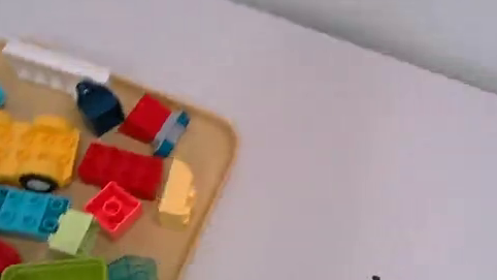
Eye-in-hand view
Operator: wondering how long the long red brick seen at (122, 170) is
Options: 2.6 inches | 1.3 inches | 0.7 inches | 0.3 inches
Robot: 2.6 inches
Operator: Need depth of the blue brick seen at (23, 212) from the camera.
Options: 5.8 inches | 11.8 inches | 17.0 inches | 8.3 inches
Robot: 11.8 inches
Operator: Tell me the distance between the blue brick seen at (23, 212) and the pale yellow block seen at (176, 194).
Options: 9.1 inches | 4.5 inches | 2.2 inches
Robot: 4.5 inches
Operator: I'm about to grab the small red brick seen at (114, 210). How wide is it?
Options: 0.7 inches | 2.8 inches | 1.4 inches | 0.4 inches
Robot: 1.4 inches
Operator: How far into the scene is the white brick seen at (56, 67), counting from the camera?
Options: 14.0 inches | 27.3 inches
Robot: 14.0 inches
